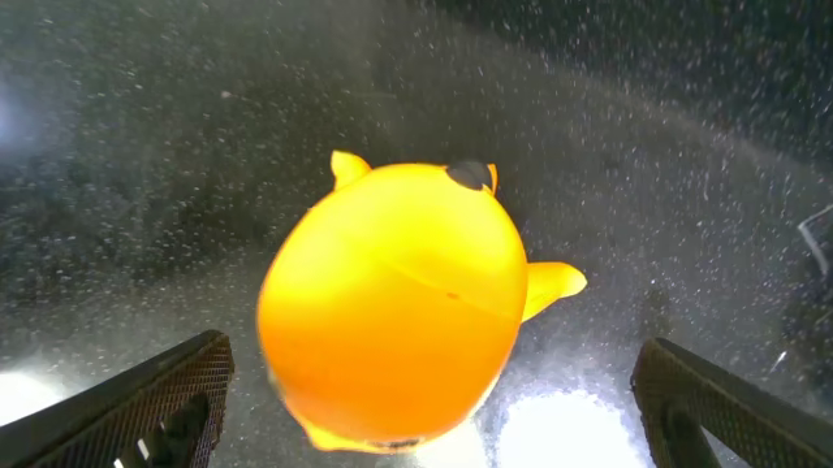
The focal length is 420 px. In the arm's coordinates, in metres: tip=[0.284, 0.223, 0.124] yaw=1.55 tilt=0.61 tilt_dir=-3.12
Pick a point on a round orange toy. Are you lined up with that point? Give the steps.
Round orange toy: pixel (392, 312)
Spot straight below the gripper: (408, 390)
Gap right in the picture ≈ -0.002 m
Gap up in the picture ≈ 0.019 m
Picture right, in the arm's axes = (cos(yaw), sin(yaw)) = (cos(1.55), sin(1.55)) = (0.021, 1.000)
Picture up, in the arm's axes = (-sin(yaw), cos(yaw)) = (-1.000, 0.021)
Move = gap right × picture right + gap up × picture up = -0.002 × (0.021, 1.000) + 0.019 × (-1.000, 0.021) = (-0.019, -0.002) m
Goal = tip + move = (0.284, 0.223) + (-0.019, -0.002) = (0.265, 0.221) m
Length of the move = √((-0.019)² + (-0.002)²) = 0.019 m
Lined up (within 0.02 m)? 0.019 < 0.02, so yes
